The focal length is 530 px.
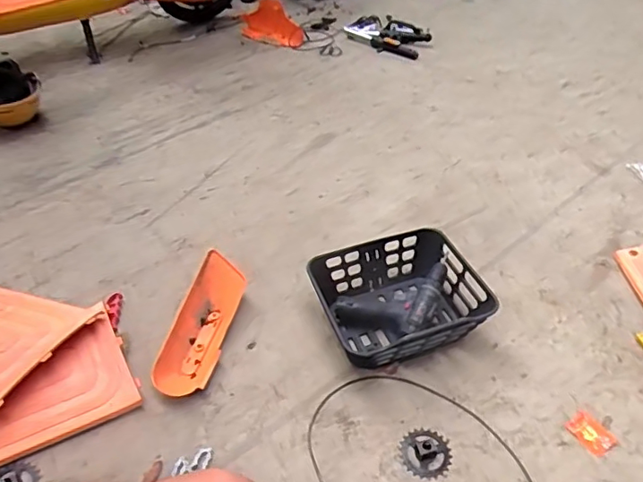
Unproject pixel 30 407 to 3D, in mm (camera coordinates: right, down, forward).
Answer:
(-529, 301, 956)

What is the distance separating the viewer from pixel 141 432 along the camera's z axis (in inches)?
37.02

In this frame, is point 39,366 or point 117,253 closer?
point 39,366

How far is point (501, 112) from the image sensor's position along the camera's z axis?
173.3 centimetres

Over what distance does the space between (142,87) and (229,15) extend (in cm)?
72.2

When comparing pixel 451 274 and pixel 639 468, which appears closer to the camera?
pixel 639 468

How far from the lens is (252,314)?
112.0cm

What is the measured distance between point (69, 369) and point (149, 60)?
1405mm

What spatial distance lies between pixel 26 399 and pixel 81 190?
0.670 meters

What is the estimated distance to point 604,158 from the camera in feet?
5.117

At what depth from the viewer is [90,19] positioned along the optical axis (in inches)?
87.83

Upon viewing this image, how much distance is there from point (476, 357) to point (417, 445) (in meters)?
0.236

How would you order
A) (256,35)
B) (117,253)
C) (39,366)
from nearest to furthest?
(39,366) < (117,253) < (256,35)

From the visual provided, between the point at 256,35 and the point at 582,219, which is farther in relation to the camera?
the point at 256,35

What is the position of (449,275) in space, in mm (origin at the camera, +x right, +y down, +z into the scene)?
(272, 73, 1121)

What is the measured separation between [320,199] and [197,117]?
59.0cm

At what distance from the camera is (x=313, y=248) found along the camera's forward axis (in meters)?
1.289

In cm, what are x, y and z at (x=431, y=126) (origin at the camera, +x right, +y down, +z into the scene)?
(34.6, -36.0, 166.0)

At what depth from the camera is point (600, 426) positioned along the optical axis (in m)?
0.940

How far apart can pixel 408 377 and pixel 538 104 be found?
3.955ft

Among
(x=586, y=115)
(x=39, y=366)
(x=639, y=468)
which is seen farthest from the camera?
(x=586, y=115)

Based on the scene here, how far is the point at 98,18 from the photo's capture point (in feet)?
7.335

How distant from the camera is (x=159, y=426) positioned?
94.9cm
